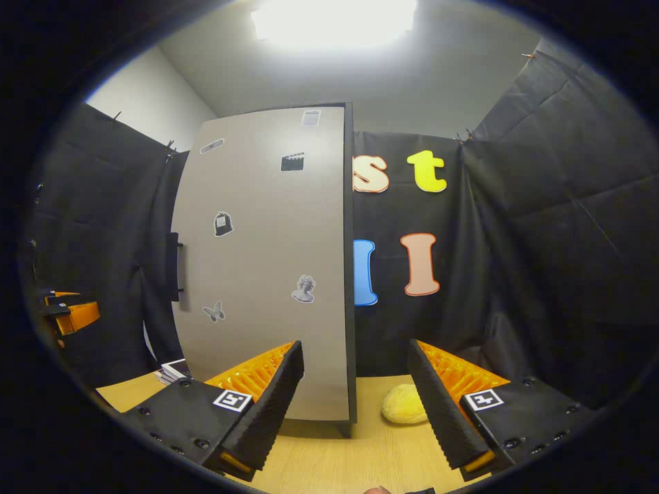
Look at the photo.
Question: Compared with the point at (x=330, y=195), is the point at (x=369, y=393) farther from the camera?
Answer: Yes

Question: Which one is deeper in the image, the point at (x=445, y=269) or the point at (x=457, y=132)?
Answer: The point at (x=457, y=132)

Question: From this vantage point, how far off is the point at (x=537, y=241)? (Unit: cm)
Answer: 47.2 cm

Question: Depth of the point at (x=415, y=212) from the viewer? (Unit: cm)
Answer: 92.4 cm

Question: Depth reading at the point at (x=438, y=241)? (Unit: cm)
Answer: 89.7 cm

Question: How far from the point at (x=537, y=241) is the point at (x=438, y=241)? (Unit: cm)
Answer: 46.3 cm

